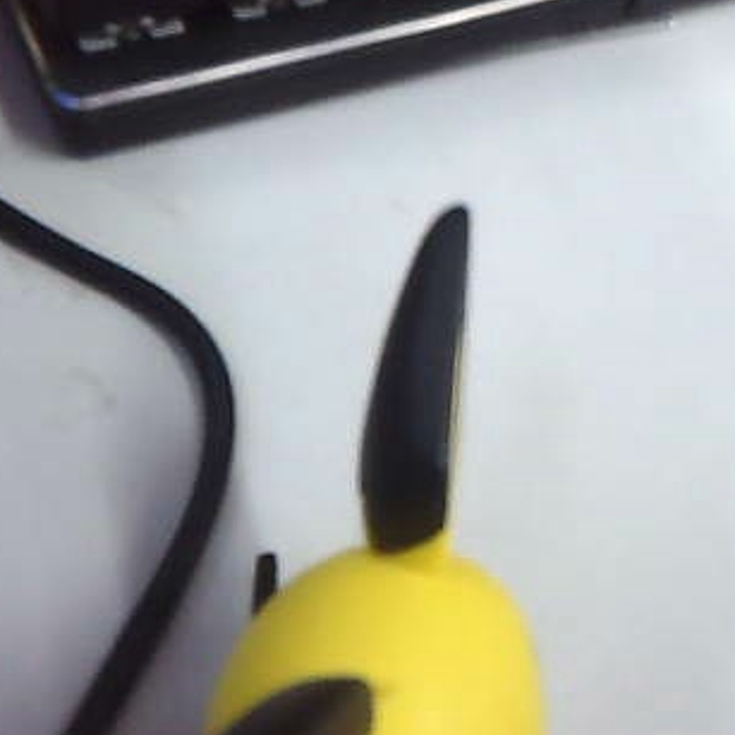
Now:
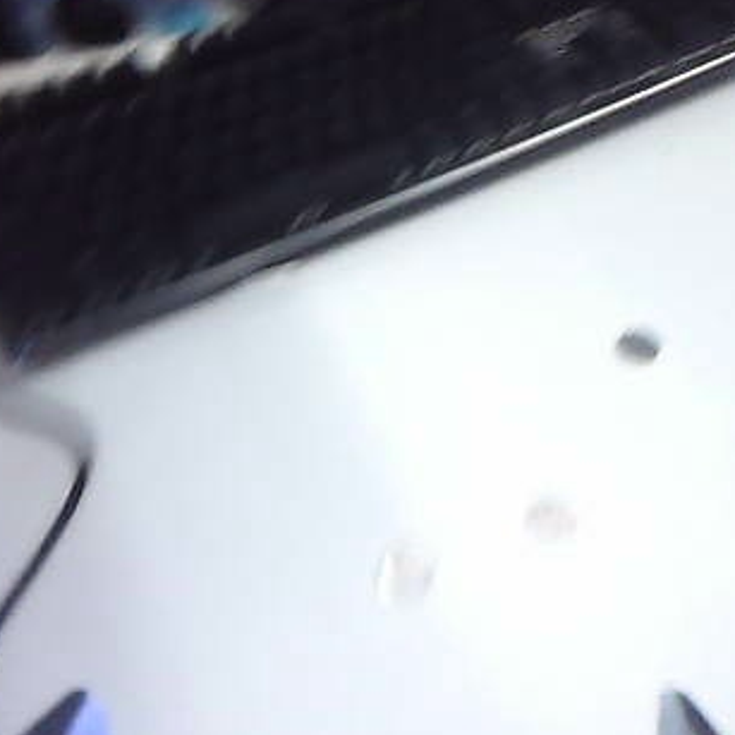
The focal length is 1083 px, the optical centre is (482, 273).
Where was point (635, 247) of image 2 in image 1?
out of view
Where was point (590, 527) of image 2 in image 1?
out of view
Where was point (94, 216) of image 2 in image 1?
out of view
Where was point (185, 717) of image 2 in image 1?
out of view
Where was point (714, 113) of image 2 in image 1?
out of view
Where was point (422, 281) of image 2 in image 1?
out of view
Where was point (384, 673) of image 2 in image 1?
out of view
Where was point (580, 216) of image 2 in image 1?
out of view
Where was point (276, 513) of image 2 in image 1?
[724, 644]
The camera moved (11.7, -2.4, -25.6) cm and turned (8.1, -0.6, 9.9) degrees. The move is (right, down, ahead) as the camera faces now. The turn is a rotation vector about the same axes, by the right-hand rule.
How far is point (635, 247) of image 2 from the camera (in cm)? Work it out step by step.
Same point in image 1: out of view, so can't triangulate
Estimated depth ≈ 51.0 cm
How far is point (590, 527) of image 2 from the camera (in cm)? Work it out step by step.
Same point in image 1: out of view, so can't triangulate
Estimated depth ≈ 39.6 cm
